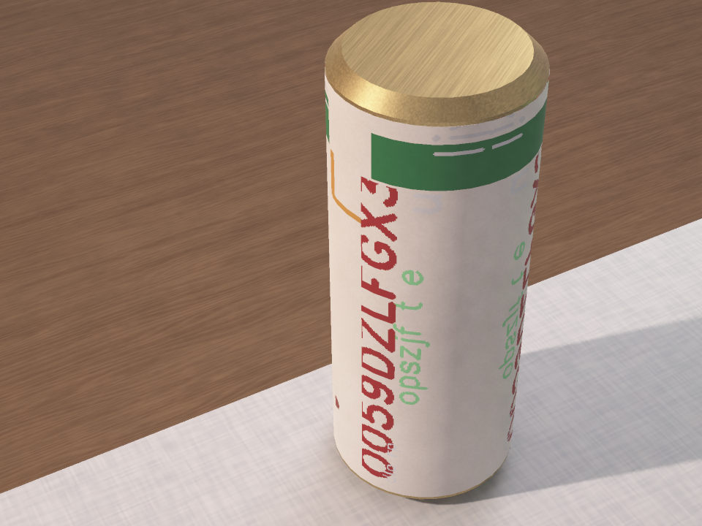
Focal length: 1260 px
Of the spot at pixel 232,343 and the can seen at 430,239, the one nearer the lens is the can seen at 430,239.
The straight-line distance between the spot at pixel 675,120 and the can seen at 430,239 is one hundred ninety-seven centimetres.
Measured in 3D, the distance from the spot at pixel 232,343 to the spot at pixel 584,147 is seventy-three centimetres.
The estimated depth of the spot at pixel 584,147 from the camera is two hundred twelve centimetres.
